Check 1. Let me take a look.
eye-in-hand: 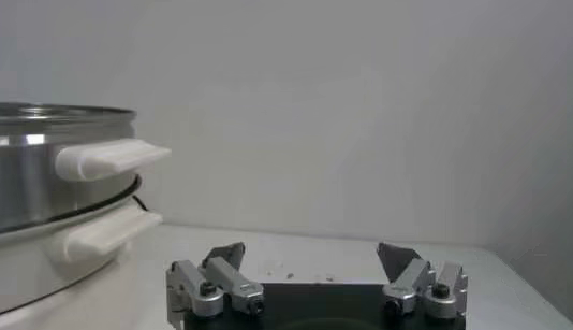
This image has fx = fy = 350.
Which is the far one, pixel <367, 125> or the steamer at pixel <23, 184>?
Pixel <367, 125>
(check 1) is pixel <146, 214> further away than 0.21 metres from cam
Yes
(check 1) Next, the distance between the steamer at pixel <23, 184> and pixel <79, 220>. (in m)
~0.048 metres
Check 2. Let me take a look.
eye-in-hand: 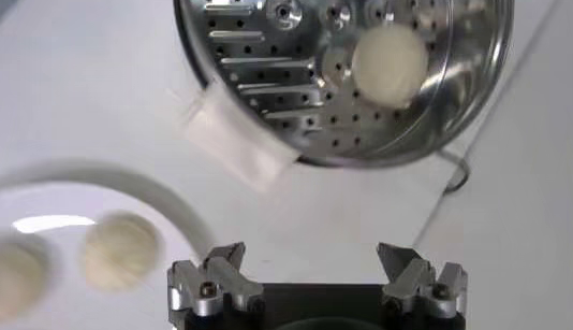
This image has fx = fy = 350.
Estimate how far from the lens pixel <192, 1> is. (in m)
~0.298 metres
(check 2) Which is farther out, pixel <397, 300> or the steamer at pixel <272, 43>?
The steamer at pixel <272, 43>
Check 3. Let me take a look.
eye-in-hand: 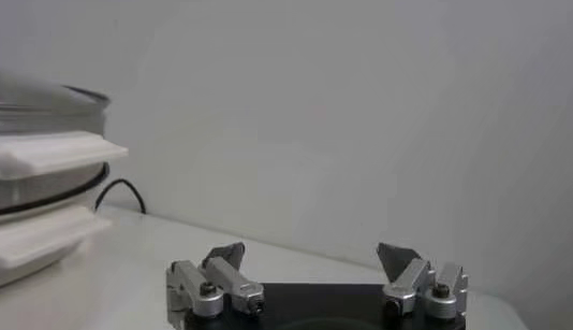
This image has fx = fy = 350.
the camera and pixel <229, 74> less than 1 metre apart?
Yes
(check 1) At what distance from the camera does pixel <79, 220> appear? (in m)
~0.266 metres
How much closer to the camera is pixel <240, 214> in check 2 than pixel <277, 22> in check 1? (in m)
0.117 metres
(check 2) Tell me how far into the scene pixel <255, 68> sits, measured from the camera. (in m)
~0.319 metres
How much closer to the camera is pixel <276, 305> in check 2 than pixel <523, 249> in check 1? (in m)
0.435 metres
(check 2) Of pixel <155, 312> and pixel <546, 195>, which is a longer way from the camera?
Pixel <546, 195>
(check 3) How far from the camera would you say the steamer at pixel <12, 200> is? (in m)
~0.237 metres
